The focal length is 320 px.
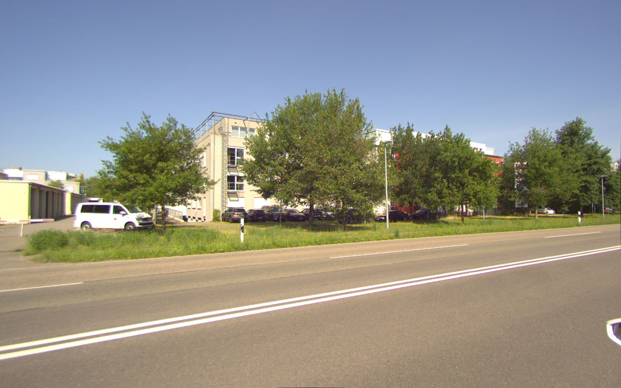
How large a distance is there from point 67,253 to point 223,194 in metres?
32.3

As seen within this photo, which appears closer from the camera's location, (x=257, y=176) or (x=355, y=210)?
(x=355, y=210)

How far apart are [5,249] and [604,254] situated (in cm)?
1963

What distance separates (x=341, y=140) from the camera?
22.1 metres

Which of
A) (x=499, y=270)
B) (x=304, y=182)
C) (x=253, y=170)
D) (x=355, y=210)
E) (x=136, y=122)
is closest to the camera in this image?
(x=499, y=270)

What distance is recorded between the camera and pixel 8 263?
27.8 ft

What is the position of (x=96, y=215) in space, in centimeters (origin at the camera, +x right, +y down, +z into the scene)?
(-1478, 128, 2172)

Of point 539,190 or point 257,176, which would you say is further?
point 539,190

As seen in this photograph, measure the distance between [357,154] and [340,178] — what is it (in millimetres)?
2707

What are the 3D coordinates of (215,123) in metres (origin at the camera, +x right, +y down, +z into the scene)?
(-14.37, -10.22, 46.88)

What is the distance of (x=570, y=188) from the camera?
37.7 metres

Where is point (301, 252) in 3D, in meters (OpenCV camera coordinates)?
(-0.34, 1.62, 9.61)

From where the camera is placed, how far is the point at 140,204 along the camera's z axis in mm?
19184

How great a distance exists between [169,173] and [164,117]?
3074 millimetres

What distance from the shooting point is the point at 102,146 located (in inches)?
662

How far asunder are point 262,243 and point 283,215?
2650 centimetres

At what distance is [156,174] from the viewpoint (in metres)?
15.9

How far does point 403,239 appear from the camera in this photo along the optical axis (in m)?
13.3

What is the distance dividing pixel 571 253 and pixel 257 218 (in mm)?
33374

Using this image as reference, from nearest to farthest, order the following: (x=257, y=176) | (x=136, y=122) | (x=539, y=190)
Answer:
1. (x=136, y=122)
2. (x=257, y=176)
3. (x=539, y=190)

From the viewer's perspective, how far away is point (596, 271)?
6.61 m

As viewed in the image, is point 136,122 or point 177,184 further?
point 136,122

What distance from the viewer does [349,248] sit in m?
10.4
